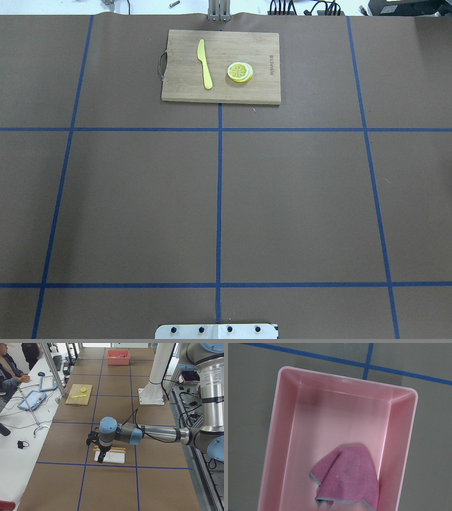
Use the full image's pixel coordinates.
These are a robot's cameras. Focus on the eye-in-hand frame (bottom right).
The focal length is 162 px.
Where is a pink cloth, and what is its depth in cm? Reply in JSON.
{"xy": [346, 477], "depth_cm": 35.7}
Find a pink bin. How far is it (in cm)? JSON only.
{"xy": [288, 431], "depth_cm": 35.4}
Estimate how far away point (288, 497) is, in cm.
38.0
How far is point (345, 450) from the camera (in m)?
0.370
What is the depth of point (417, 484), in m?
0.393
